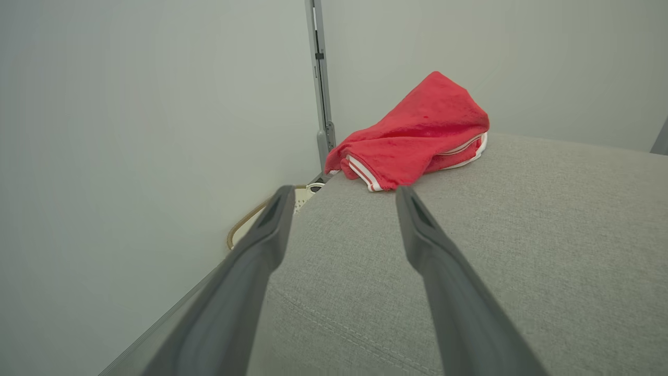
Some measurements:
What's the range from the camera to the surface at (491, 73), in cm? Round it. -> 71 centimetres
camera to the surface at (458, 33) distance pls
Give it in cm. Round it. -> 70 centimetres
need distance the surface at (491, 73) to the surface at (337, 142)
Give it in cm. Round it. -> 60 centimetres
